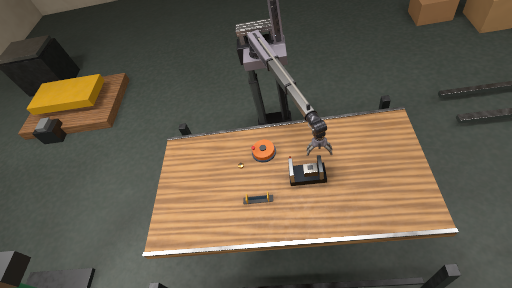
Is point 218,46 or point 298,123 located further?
point 218,46

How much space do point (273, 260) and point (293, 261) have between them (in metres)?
0.17

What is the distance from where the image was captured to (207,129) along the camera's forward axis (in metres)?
3.63

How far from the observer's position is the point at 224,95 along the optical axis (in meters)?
3.94

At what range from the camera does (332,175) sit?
200.6 centimetres

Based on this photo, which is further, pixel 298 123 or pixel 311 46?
pixel 311 46

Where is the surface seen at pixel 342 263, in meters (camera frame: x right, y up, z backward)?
(0.702, -0.970, -2.455)

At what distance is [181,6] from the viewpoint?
5.64 m

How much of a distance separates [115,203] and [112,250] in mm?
520

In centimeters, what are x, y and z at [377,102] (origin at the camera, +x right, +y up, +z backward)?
(136.3, 46.6, -339.3)

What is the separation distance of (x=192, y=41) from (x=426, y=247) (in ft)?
13.81

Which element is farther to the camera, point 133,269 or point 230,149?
point 133,269

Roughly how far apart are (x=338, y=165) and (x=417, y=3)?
124.19 inches

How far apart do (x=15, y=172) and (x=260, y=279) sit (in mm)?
3409

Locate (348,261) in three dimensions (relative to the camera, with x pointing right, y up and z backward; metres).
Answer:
(0.751, -0.954, -2.455)

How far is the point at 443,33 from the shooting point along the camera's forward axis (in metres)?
3.87

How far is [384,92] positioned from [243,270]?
246.0cm

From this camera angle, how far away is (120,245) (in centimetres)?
292.1

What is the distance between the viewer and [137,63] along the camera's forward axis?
4.77 meters

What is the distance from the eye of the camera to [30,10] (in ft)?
20.58

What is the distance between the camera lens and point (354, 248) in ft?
8.22

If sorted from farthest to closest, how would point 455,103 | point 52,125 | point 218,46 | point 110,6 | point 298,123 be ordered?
point 110,6
point 218,46
point 52,125
point 455,103
point 298,123

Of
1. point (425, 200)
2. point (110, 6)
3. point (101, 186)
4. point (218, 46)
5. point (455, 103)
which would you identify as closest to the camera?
point (425, 200)
